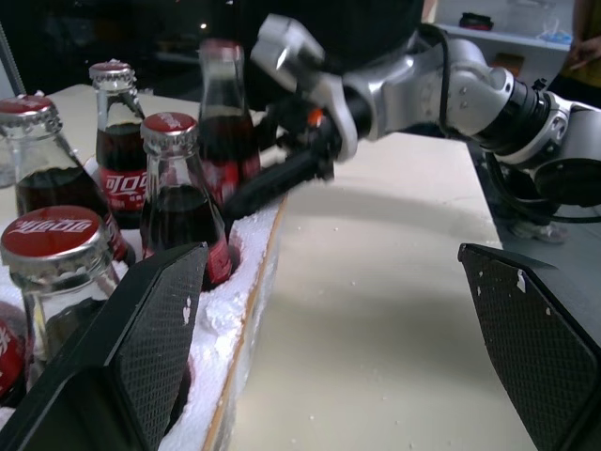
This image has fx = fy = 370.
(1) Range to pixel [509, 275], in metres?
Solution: Depth: 0.080 m.
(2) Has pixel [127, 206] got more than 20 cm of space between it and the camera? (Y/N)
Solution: Y
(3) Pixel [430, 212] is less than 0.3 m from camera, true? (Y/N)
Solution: N
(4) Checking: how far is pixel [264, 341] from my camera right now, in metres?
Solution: Roughly 0.291 m.
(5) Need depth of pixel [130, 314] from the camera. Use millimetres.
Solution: It's about 63 mm away.
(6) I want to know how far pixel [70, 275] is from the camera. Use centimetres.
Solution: Roughly 12.0 cm.
